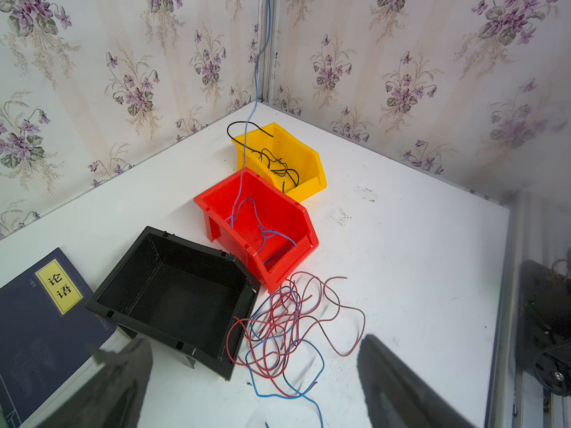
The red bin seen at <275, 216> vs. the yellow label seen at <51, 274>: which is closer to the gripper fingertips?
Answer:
the red bin
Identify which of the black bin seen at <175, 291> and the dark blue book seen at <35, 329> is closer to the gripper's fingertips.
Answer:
the black bin
